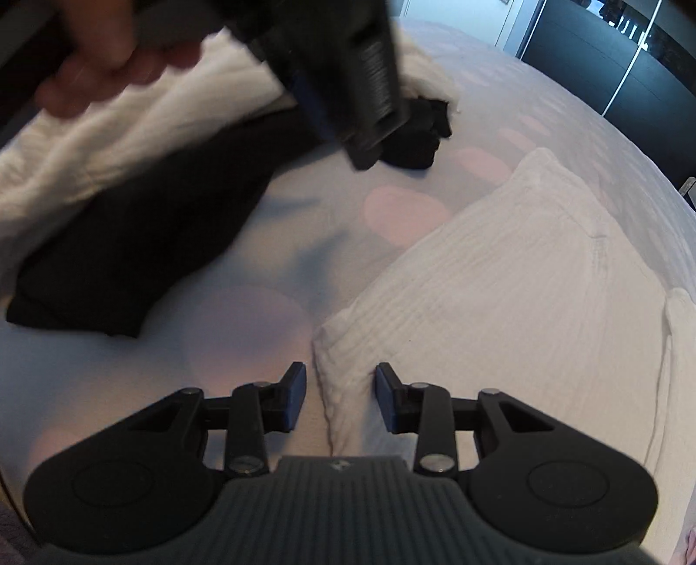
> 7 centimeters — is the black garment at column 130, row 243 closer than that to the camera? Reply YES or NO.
NO
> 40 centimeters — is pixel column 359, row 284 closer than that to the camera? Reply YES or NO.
YES
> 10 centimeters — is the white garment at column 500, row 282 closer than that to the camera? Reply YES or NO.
NO
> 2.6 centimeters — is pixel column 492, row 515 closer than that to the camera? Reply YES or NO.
NO
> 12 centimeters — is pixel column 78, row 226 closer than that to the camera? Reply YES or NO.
NO
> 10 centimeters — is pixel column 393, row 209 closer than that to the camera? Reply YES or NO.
NO
